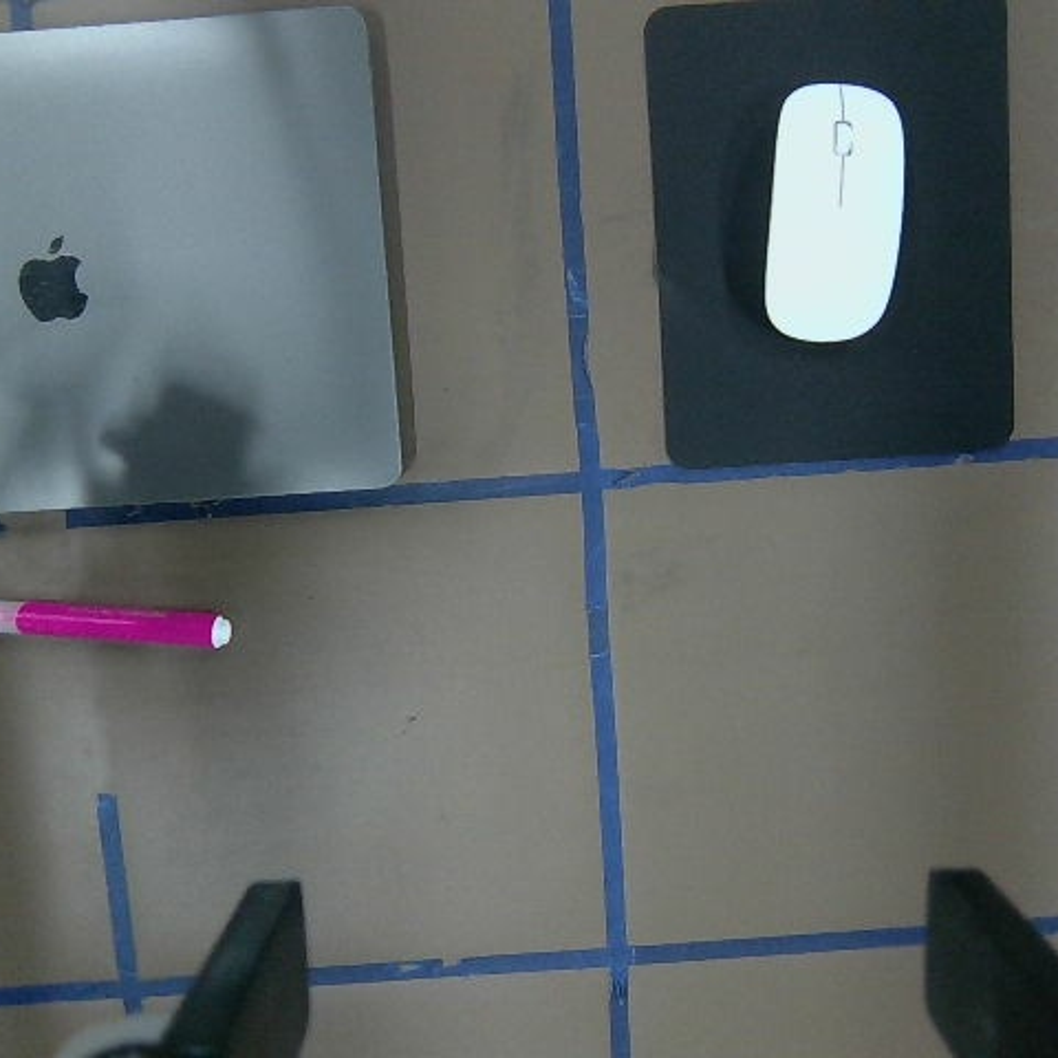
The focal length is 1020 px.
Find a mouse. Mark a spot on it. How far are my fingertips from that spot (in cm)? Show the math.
Where the fingertips would meet: pixel (609, 901), depth ~ 16.0 cm
Mouse: pixel (840, 148), depth ~ 44.3 cm
Forward = object depth - fingertip depth = 44.3 - 16.0 = 28.3 cm
Right of the fingertips ~ 12.2 cm
Down from the fingertips ~ -22.4 cm
Straight-line distance = sqrt(forward**2 + right**2 + down**2) = sqrt(28.3**2 + 12.2**2 + (-22.4)**2) = 38.1 cm
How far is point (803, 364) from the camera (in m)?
0.472
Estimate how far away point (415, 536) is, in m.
0.481
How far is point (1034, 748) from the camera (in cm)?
49.6
